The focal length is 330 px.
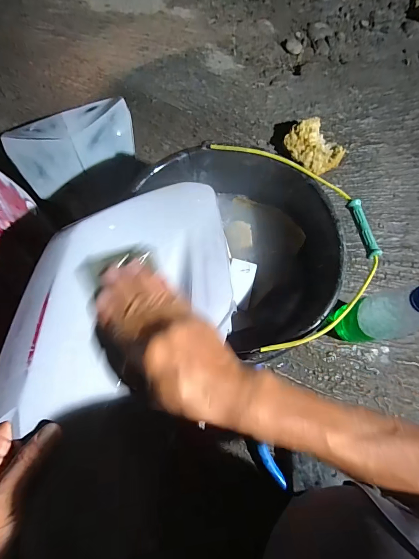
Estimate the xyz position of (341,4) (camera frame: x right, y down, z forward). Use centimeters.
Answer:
(34.6, -72.1, 86.2)

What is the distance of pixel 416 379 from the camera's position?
545 millimetres

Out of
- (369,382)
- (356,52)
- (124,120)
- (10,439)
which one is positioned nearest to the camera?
(10,439)

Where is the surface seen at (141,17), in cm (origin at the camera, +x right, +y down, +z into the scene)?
(-16.2, -62.1, 77.6)

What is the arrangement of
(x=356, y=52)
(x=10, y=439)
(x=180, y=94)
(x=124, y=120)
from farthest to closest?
(x=356, y=52), (x=180, y=94), (x=124, y=120), (x=10, y=439)

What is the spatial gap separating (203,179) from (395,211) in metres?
0.405

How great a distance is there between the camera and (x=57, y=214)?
1.940 feet

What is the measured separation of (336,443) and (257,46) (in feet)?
2.824

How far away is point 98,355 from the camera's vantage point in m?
0.305

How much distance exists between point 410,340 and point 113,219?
0.530 meters

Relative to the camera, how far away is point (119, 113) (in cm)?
61.6

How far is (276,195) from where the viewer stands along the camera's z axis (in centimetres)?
47.6

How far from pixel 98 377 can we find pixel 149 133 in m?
0.545

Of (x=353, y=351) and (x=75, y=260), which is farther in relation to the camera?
(x=353, y=351)

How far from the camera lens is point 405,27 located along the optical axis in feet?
2.795

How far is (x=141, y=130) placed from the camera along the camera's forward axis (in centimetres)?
68.1

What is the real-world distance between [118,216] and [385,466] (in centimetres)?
33.7

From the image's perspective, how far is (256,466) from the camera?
0.504 metres

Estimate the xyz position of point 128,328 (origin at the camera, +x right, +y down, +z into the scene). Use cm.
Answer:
(-7.2, 4.3, 29.1)

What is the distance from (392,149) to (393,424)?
0.611m

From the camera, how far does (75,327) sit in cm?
30.4

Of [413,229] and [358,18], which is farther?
[358,18]

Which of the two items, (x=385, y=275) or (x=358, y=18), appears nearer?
(x=385, y=275)
